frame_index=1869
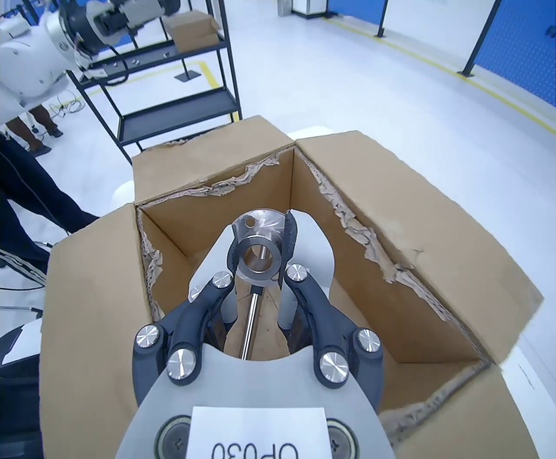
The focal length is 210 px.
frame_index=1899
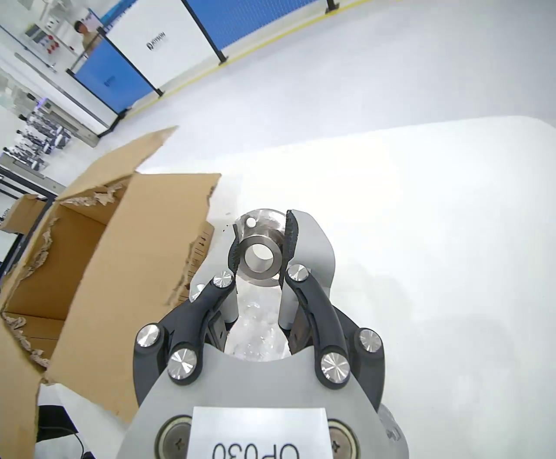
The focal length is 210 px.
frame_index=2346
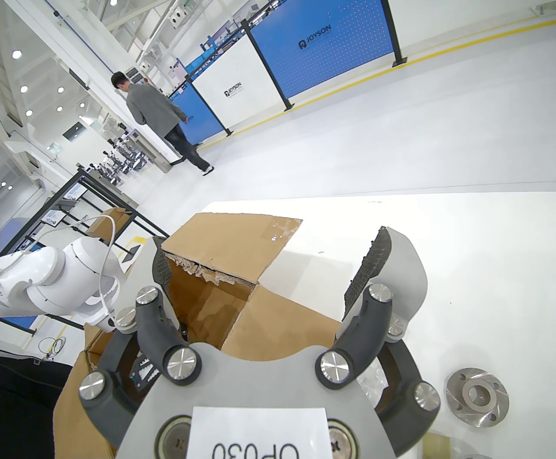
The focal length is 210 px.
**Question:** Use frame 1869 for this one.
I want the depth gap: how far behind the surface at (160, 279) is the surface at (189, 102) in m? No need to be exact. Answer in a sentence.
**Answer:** The surface at (189, 102) is 1.1 m farther back.

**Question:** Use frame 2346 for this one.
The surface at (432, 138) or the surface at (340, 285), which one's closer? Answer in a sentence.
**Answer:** The surface at (340, 285) is nearer the lens.

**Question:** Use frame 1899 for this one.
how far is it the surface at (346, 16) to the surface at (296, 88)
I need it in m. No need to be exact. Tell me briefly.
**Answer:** Close to 1.0 m.

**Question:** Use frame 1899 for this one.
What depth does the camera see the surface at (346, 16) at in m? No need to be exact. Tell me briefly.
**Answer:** Roughly 1.7 m.

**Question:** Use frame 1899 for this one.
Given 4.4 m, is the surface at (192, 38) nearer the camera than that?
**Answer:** Yes

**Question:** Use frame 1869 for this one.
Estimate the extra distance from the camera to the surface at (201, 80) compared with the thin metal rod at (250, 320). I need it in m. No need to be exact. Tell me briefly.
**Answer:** Approximately 1.9 m.

